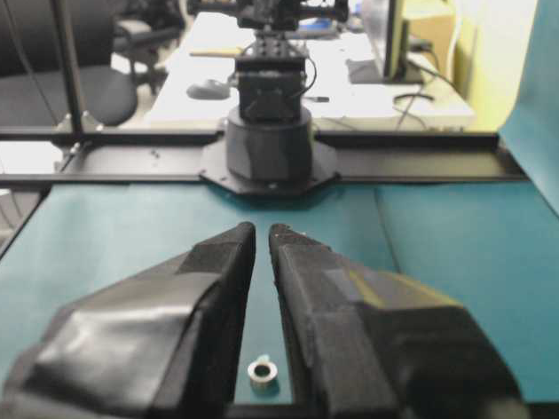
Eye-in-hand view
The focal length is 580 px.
Looking at the spot at x=15, y=149 and the spot at x=316, y=208, the one further back is the spot at x=15, y=149.
For the spot at x=452, y=115 versus the spot at x=109, y=113, the deeper object is the spot at x=109, y=113.
Looking through the camera, the spot at x=376, y=88 is about 1.139m away.
The spot at x=397, y=173 appears at a camera distance of 0.724m.
Going straight from the spot at x=397, y=173 to the spot at x=376, y=88 covers 0.459m.
By my estimate, the spot at x=385, y=145 is 0.798m from the camera.
